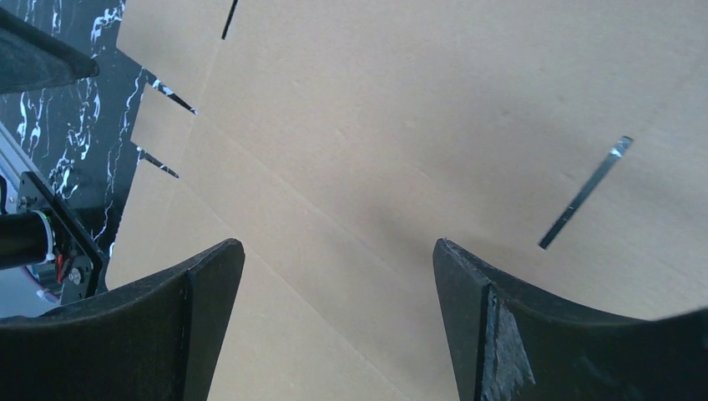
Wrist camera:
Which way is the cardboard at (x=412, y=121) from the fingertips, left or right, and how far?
right: 4.1 centimeters
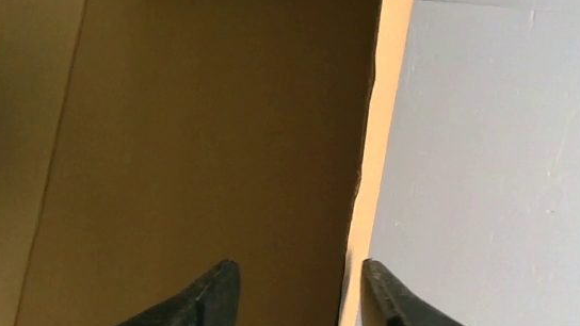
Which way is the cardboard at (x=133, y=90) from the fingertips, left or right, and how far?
left: 8.3 centimeters
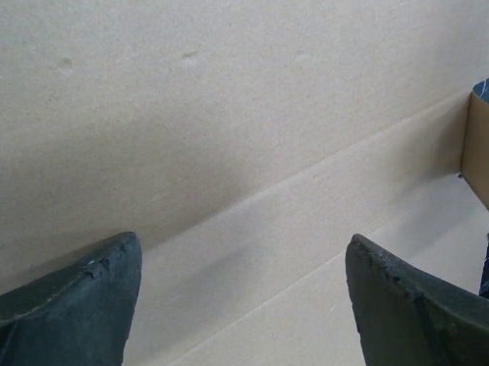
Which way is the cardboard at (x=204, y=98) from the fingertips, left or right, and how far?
left: 1.2 centimeters
